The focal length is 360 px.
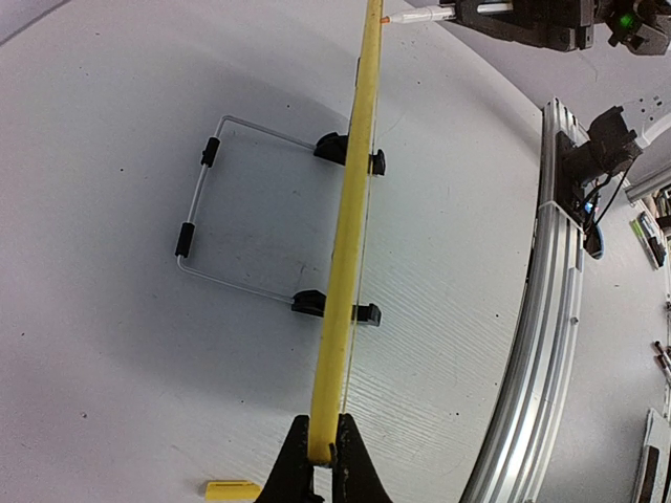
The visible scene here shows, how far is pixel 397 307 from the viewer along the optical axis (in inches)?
12.79

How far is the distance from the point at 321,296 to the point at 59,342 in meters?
0.218

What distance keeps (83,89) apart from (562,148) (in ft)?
2.337

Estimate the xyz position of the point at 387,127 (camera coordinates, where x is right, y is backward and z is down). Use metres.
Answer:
(0.072, -0.405, -0.140)

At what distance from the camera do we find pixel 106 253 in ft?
0.821

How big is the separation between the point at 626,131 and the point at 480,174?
26.0 centimetres

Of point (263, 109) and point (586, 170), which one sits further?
point (586, 170)

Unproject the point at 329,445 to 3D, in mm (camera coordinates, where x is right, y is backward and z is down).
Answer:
(1, -69, 43)

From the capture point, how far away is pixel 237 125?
332 mm

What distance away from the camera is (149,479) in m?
0.202

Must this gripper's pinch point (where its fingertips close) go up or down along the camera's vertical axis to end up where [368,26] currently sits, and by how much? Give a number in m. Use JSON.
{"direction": "up", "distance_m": 0.136}

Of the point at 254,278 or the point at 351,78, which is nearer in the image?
the point at 254,278

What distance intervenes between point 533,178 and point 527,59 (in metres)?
0.277

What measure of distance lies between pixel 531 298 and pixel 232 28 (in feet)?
1.656

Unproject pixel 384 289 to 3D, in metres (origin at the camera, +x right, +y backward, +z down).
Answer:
(0.054, -0.326, 0.041)

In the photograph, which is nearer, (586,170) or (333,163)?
(333,163)

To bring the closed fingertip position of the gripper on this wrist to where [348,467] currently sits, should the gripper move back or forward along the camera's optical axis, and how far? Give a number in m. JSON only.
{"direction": "back", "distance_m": 0.028}

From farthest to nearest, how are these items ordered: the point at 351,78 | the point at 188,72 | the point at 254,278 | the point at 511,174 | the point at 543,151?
the point at 543,151, the point at 511,174, the point at 351,78, the point at 188,72, the point at 254,278

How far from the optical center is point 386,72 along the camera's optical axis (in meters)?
0.446

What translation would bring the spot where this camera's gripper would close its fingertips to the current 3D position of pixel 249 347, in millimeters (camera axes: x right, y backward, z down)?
(-61, -172, 28)

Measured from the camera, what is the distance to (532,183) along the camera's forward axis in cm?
48.6

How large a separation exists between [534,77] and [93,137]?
745mm

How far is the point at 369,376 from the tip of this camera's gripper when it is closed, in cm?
21.0

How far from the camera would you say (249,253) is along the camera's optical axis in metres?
0.293

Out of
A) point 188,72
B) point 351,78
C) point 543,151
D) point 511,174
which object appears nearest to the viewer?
point 188,72

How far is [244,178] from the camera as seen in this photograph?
31.5 centimetres

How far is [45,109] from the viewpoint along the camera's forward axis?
0.266 meters
